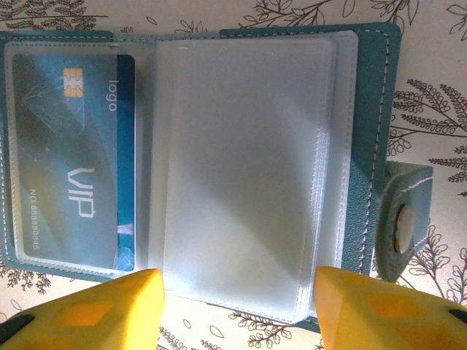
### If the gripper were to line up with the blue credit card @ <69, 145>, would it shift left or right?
Left.

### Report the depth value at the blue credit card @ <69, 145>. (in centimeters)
11.2 centimeters.

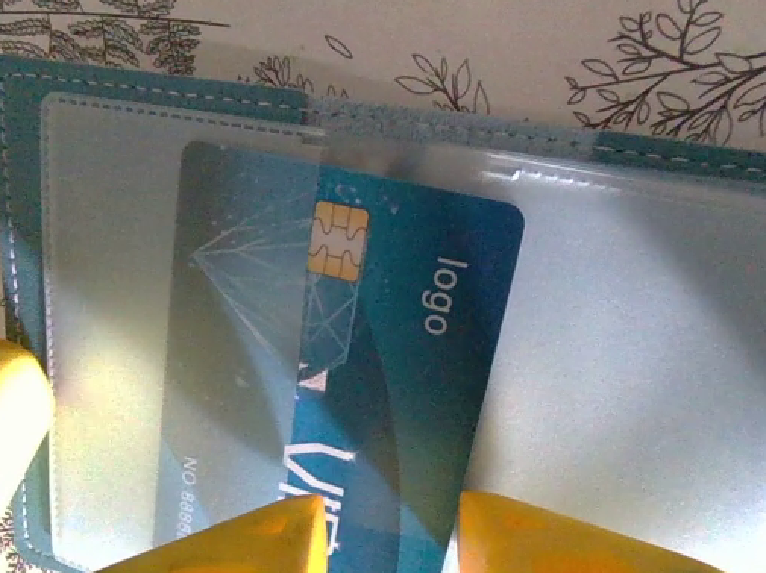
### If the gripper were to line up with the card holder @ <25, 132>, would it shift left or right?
Left.

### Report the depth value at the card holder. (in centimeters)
11.3 centimeters.

